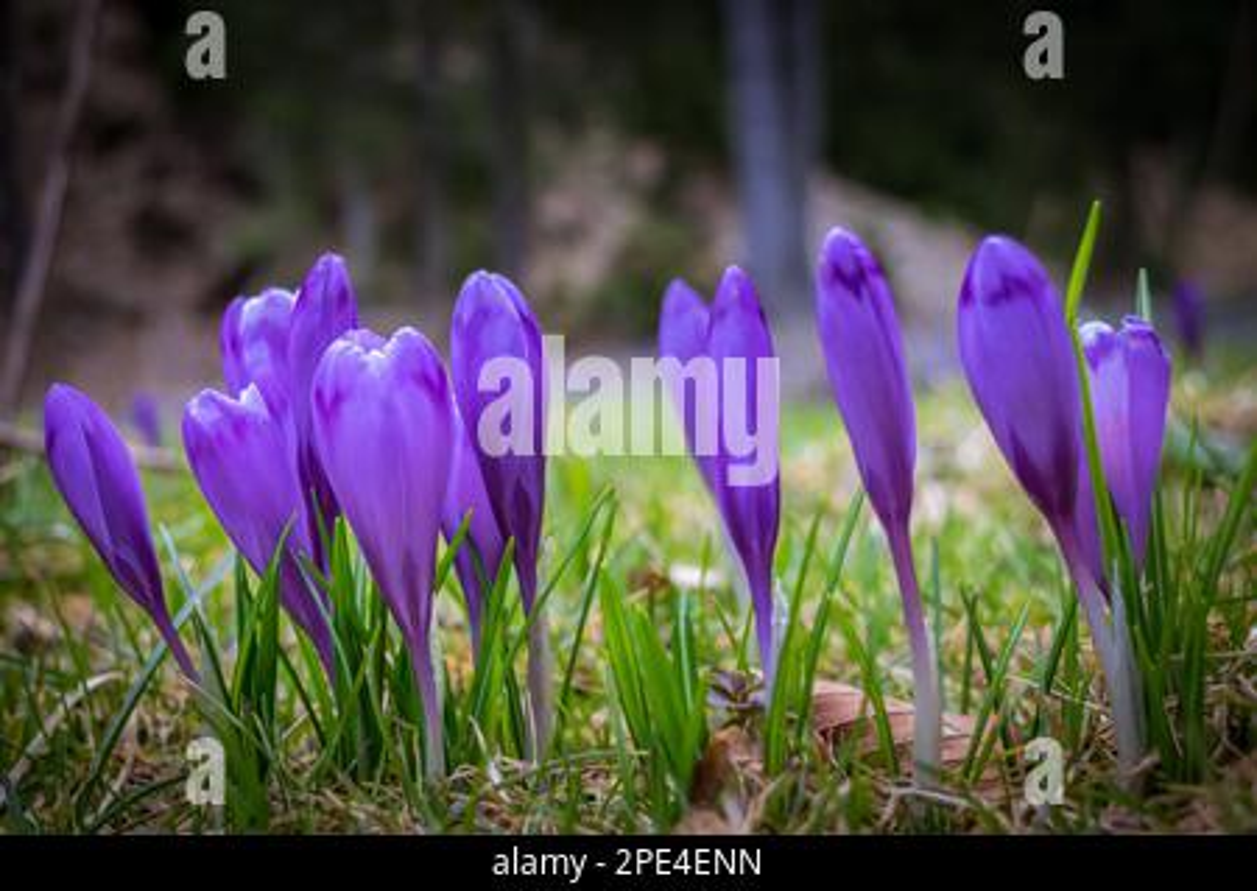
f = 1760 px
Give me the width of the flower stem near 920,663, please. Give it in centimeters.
0.4 cm.

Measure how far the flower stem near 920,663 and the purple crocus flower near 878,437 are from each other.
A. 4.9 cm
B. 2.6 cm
A

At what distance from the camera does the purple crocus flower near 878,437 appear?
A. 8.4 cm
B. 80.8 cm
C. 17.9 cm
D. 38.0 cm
D

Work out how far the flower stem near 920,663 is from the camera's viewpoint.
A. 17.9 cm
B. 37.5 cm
B

